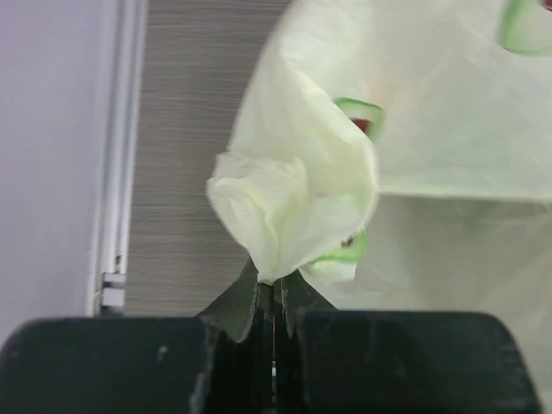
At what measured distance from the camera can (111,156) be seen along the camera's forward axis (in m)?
0.46

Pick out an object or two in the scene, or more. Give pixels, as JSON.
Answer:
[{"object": "bag", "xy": [287, 204]}]

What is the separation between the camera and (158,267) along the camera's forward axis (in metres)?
0.42

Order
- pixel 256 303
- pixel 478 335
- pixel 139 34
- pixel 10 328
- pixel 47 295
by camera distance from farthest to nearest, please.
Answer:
pixel 139 34 → pixel 47 295 → pixel 10 328 → pixel 256 303 → pixel 478 335

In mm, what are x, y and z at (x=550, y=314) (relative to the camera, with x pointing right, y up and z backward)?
(272, -107, -345)

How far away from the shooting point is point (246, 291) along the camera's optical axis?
0.10 metres

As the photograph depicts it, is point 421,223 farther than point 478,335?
Yes

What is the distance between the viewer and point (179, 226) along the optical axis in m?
0.42

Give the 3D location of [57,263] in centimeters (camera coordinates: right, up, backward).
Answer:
(-25.7, -6.6, -41.7)

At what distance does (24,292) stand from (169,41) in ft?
1.08

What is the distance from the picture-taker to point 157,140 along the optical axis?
43.1cm

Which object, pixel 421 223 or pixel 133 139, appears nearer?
pixel 421 223

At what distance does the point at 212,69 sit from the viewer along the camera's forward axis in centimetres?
43.2

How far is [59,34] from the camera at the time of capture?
398 millimetres

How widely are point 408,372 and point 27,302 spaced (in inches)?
17.70

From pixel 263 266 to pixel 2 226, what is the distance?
340 mm

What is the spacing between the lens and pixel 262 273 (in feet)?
0.37

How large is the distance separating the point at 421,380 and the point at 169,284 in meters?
0.42
